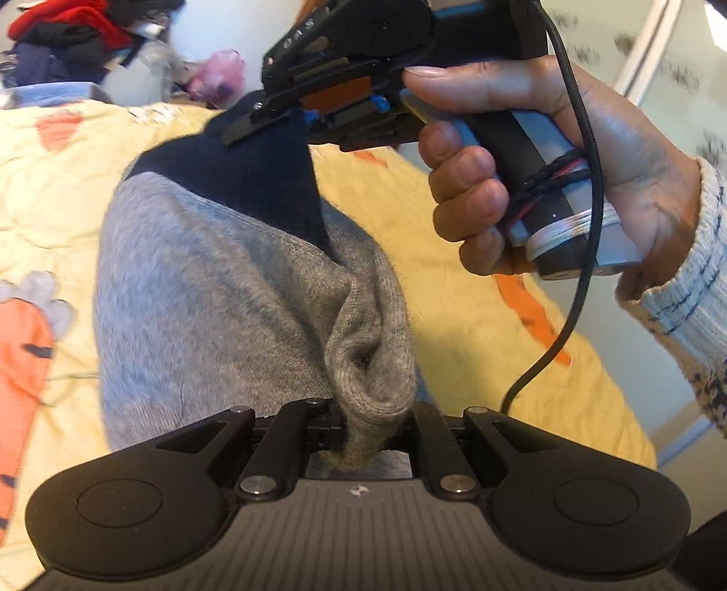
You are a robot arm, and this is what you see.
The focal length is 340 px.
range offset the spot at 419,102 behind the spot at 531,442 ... 83 millimetres
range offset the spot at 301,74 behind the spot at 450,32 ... 35 millimetres
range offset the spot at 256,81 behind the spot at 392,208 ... 1321 millimetres
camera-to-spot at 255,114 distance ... 177 millimetres
